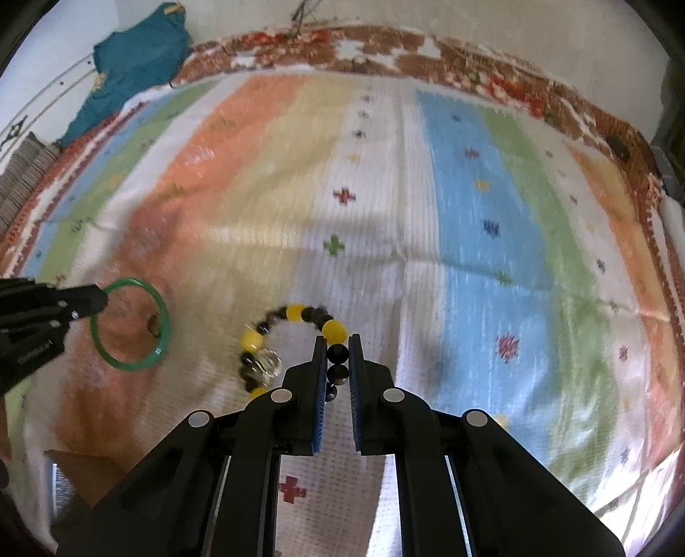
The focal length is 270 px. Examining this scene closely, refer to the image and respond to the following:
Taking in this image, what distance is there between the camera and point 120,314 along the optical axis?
173mm

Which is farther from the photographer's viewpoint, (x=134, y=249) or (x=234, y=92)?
(x=234, y=92)

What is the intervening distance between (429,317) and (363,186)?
0.134m

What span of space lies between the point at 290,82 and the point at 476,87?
400mm

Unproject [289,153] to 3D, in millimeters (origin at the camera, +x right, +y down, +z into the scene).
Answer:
(-58, -137, 265)

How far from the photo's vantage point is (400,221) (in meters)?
0.217

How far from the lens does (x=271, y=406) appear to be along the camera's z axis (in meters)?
0.070

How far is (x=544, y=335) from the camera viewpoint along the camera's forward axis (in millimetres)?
172

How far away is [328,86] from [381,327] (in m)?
0.414

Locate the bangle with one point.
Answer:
(162, 327)

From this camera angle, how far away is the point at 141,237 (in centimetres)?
21.2

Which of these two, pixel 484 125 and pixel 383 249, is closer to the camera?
pixel 383 249

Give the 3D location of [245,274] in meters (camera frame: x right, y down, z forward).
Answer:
(-0.074, -0.003, 0.194)

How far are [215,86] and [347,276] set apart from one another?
500 millimetres

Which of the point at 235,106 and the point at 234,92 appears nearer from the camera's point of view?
the point at 235,106

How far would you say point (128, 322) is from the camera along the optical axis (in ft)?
0.559

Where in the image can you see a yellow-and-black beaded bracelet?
(255,340)

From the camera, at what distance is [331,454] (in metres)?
0.134

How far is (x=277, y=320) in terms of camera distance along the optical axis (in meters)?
0.176
